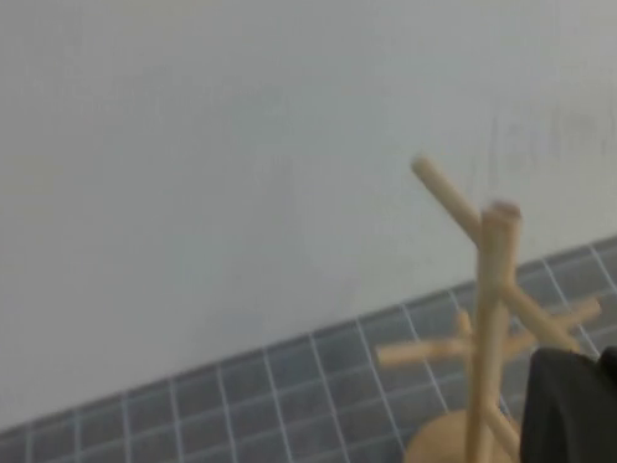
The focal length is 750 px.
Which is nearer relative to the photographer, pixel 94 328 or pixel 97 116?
pixel 97 116

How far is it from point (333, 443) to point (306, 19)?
14.99 inches

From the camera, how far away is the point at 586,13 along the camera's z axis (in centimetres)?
57.4

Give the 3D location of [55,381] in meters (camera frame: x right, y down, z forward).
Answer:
(-0.248, 0.147, 0.733)

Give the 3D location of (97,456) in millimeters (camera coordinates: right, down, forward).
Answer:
(-204, 217, 724)

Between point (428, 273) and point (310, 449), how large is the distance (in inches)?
8.10

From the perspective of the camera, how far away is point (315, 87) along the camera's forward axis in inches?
22.22

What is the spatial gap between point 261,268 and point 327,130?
15.6 centimetres

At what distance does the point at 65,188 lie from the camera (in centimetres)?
57.2

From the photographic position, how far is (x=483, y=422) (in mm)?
542

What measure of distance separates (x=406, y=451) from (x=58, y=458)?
339mm

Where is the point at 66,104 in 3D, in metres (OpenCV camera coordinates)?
(-0.168, -0.088, 0.523)

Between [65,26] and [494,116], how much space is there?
0.340m

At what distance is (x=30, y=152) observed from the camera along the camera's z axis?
543 mm

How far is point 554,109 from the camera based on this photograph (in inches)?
25.00

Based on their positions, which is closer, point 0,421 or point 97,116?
point 97,116

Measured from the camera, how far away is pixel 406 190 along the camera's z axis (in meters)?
0.661

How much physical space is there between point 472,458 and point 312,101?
30.7 cm

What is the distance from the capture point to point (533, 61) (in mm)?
594

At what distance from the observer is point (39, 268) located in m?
0.622

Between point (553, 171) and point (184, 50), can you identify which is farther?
point (553, 171)
